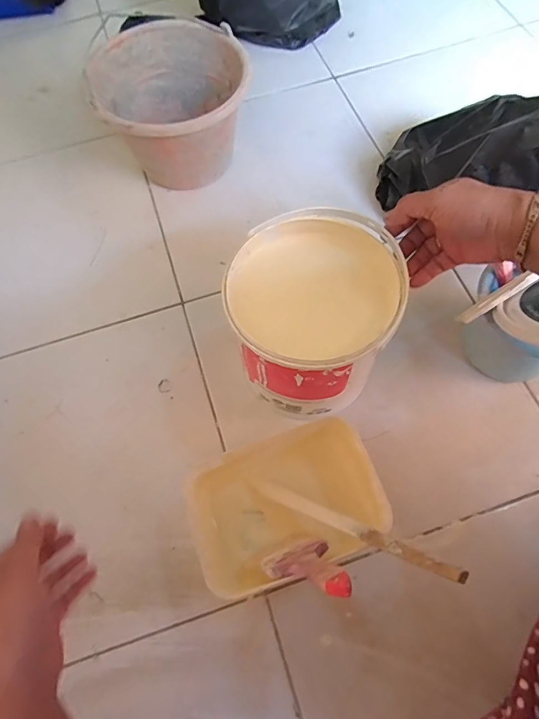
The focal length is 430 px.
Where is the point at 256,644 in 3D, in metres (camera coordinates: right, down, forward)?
(-0.014, 0.303, 0.461)

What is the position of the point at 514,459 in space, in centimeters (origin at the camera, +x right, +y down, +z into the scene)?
(29.8, 12.1, 52.6)

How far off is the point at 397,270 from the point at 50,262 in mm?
519

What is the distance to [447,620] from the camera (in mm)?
460

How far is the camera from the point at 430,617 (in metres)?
0.462

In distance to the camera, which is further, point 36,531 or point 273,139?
point 273,139

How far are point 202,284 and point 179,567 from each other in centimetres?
38.2

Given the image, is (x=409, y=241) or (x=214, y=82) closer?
(x=409, y=241)

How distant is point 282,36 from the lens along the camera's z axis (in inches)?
31.75

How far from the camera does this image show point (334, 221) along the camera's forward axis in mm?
467

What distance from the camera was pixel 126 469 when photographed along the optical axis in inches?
21.85

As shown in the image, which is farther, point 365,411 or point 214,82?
point 214,82

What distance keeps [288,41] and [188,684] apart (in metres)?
1.024

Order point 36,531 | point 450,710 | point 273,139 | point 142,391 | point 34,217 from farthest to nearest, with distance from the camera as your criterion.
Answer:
1. point 273,139
2. point 34,217
3. point 142,391
4. point 450,710
5. point 36,531

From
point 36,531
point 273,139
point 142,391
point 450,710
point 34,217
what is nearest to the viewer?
point 36,531

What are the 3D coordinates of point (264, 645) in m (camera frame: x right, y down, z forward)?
(-0.006, 0.303, 0.460)

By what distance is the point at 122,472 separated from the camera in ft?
1.813

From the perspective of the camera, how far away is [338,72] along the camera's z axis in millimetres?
847

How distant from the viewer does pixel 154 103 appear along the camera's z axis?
2.418ft

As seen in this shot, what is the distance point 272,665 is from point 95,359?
1.412 ft

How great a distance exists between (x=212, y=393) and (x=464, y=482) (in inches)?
13.15

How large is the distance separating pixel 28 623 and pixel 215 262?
0.501 metres

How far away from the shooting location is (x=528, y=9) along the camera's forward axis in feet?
3.742
